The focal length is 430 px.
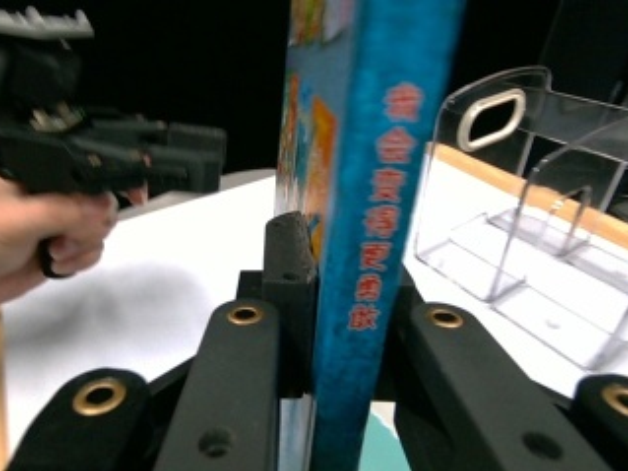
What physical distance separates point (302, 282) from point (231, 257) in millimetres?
324

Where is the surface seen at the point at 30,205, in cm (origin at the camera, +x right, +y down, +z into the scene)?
(-15.6, -1.6, 22.4)

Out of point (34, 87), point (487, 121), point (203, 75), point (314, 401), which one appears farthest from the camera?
point (203, 75)

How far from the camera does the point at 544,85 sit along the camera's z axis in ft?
1.24

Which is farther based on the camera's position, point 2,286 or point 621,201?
point 621,201

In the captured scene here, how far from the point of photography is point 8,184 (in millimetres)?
230

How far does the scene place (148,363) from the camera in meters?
0.29

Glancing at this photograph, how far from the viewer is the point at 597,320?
331 mm

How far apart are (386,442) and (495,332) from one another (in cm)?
13.2

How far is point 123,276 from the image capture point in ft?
1.21

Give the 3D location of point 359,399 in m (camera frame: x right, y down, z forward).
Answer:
(0.008, 0.029, 0.077)

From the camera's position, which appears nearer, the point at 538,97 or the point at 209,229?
the point at 538,97

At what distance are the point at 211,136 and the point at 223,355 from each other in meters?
0.24

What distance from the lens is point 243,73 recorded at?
0.68m

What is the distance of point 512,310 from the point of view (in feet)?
1.11

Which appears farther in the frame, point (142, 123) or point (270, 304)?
point (142, 123)

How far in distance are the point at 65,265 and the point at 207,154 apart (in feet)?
0.41

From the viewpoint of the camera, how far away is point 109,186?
0.714 ft

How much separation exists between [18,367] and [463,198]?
1.444 ft

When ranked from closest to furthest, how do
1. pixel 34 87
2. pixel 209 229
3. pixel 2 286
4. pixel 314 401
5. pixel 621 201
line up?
pixel 314 401 → pixel 34 87 → pixel 2 286 → pixel 209 229 → pixel 621 201

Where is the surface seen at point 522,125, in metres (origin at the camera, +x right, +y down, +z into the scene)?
(0.181, -0.096, 0.386)

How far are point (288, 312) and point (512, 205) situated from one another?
442 mm

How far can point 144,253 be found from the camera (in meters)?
0.40
